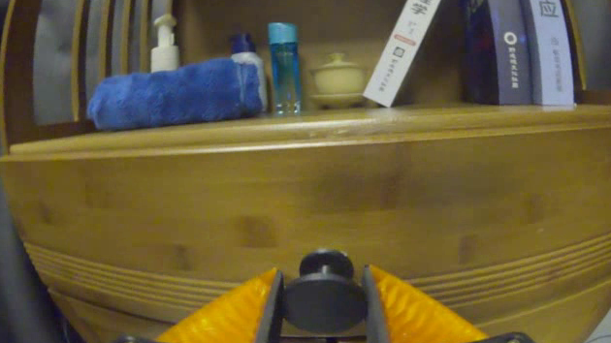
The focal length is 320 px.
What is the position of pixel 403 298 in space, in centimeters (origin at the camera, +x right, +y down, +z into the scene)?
(3.8, 6.0, 11.4)

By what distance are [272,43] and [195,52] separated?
174 mm

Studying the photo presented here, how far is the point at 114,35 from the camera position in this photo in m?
0.33

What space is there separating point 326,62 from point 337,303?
0.44 meters

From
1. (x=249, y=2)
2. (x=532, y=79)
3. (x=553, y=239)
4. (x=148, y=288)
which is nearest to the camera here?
(x=553, y=239)

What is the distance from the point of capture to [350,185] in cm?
15.3

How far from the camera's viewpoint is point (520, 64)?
229 millimetres

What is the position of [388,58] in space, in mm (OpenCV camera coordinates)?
(89, -139, 314)

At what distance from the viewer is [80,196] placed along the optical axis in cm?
17.2

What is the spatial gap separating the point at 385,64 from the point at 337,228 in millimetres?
241

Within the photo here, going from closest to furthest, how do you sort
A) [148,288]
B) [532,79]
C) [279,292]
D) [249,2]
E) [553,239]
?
[279,292], [553,239], [148,288], [532,79], [249,2]

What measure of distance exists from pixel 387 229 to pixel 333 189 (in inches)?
1.45

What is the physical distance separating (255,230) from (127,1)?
0.41 meters

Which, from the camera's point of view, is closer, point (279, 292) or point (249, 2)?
point (279, 292)

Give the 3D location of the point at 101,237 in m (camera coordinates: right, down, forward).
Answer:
(-0.137, 0.053, 0.177)

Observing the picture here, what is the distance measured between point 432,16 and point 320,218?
0.28m

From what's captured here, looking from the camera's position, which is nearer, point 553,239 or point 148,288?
point 553,239

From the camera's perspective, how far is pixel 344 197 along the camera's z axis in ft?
0.51

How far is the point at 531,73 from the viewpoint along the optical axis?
0.734 feet

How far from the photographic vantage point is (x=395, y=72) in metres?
0.32

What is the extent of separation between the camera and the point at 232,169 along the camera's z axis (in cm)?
15.8

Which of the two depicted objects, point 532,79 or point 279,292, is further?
point 532,79

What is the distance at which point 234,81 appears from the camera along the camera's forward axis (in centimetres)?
28.7
